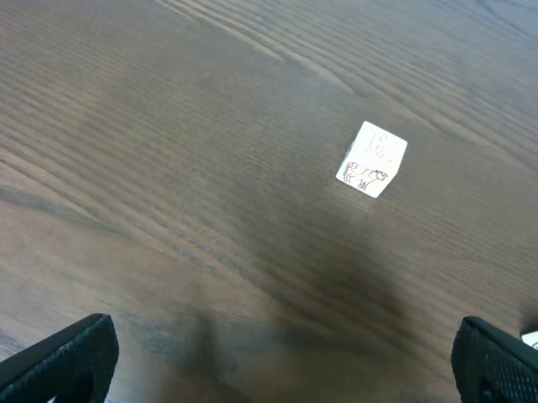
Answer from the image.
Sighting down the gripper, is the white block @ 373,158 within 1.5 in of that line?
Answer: No.
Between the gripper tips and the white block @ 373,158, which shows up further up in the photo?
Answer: The white block @ 373,158.
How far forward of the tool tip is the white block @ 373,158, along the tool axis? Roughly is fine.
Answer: Roughly 14 cm.
